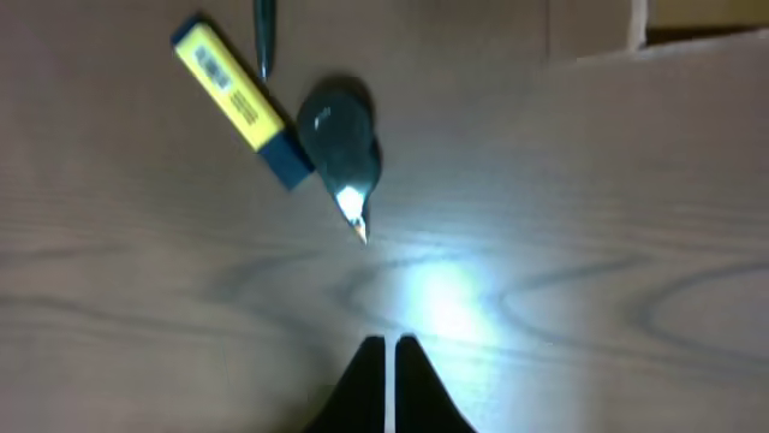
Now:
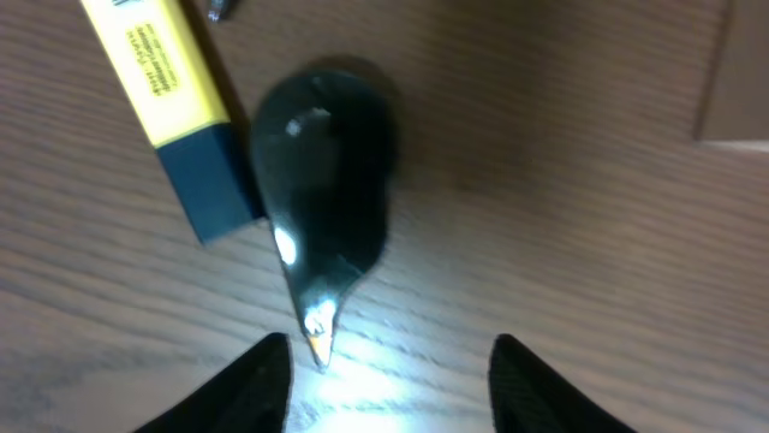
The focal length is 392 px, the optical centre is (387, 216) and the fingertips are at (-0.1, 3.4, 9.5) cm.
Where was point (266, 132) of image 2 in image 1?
[305, 127]
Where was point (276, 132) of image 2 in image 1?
[309, 126]
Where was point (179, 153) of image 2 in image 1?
[268, 149]
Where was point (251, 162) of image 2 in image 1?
[302, 145]
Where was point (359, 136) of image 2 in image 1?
[349, 116]
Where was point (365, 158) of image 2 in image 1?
[354, 126]
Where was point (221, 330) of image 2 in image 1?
[313, 237]
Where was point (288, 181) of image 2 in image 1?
[321, 148]
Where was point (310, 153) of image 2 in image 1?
[327, 132]
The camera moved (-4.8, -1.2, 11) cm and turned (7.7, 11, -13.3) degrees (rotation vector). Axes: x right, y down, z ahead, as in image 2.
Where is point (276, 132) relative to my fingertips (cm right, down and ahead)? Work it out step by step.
Same point in image 1: (309, 126)
Lens distortion: small, but the point shifts too little to triangulate reliably
Depth by eye: about 11.5 cm
Right of the camera = (x - centre x) * depth / focal length = (276 - 387) * 11.5 / 392 = -3.3 cm
Down from the camera = (y - centre y) * depth / focal length = (132 - 216) * 11.5 / 392 = -2.5 cm
From the fingertips = (right, down, depth) - fingertips = (-3.3, -2.5, 11.5) - (-0.1, 3.4, 9.5) = (-3.2, -5.9, 2.0) cm
Between the fingers? no
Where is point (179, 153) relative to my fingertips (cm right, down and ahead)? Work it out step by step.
Same point in image 1: (268, 149)
Lens distortion: small, but the point shifts too little to triangulate reliably
Depth by eye: about 11.9 cm
Right of the camera = (x - centre x) * depth / focal length = (179 - 387) * 11.9 / 392 = -6.3 cm
Down from the camera = (y - centre y) * depth / focal length = (153 - 216) * 11.9 / 392 = -1.9 cm
From the fingertips = (right, down, depth) - fingertips = (-6.3, -1.9, 11.9) - (-0.1, 3.4, 9.5) = (-6.2, -5.3, 2.4) cm
Between the fingers? no
